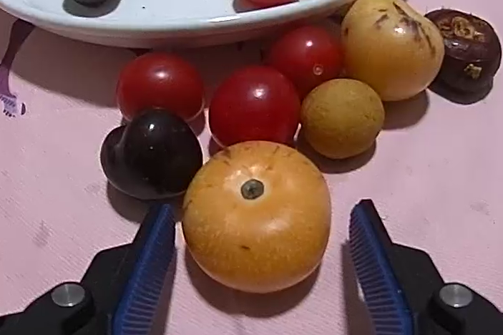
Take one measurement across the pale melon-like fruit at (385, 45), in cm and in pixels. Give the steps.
Actual size ≈ 4.0 cm
Endpoints: (344, 16), (433, 78)
Apparent size = √((433 - 344)² + (78 - 16)²) = 108 px
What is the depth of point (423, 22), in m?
0.151
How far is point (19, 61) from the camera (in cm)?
18.5
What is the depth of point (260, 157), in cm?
11.9
